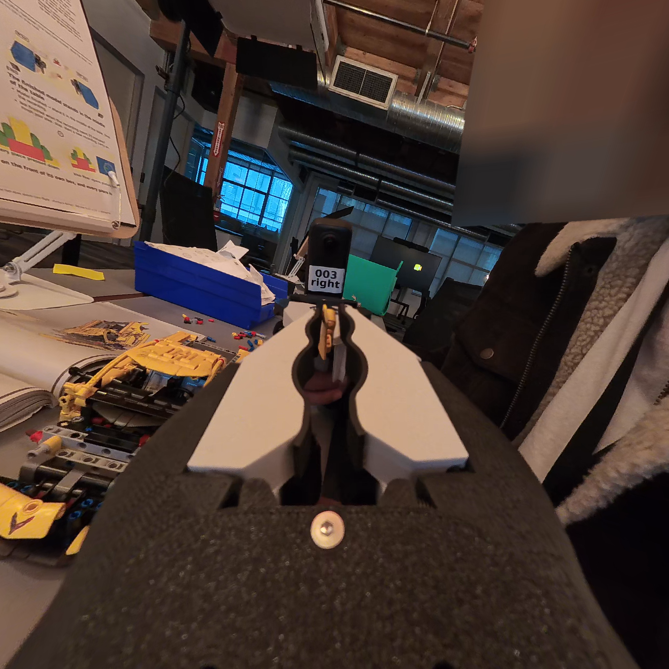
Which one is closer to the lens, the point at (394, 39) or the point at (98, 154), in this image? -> The point at (98, 154)
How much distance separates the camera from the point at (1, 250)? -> 2.45 m
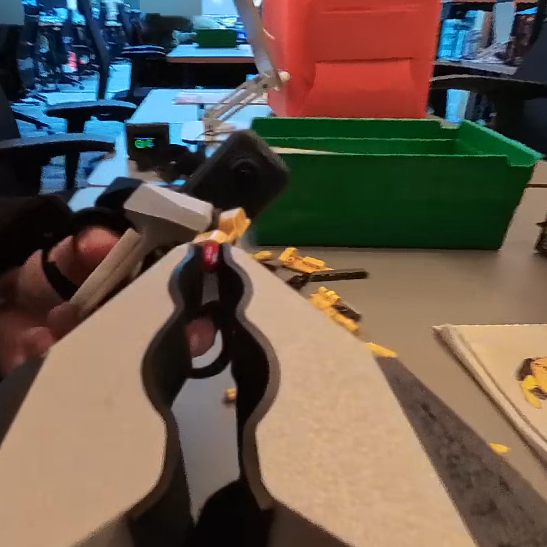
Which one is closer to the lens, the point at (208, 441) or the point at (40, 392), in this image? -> The point at (40, 392)
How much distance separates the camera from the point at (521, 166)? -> 0.56 m
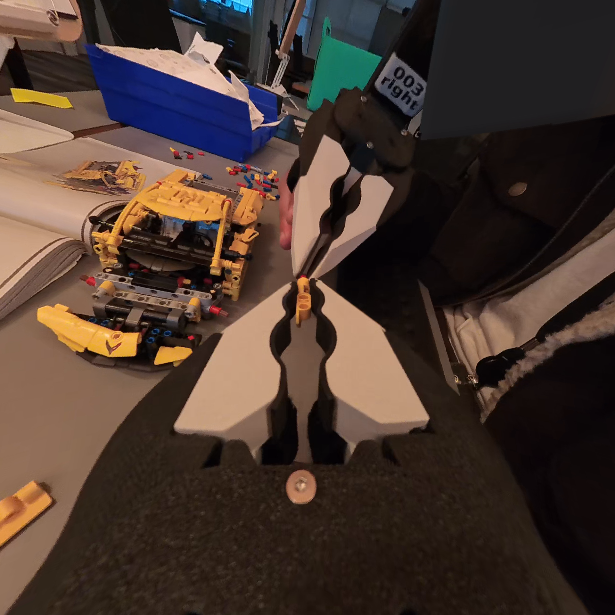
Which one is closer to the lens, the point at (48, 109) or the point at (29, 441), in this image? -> The point at (29, 441)
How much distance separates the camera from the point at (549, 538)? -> 0.16 m
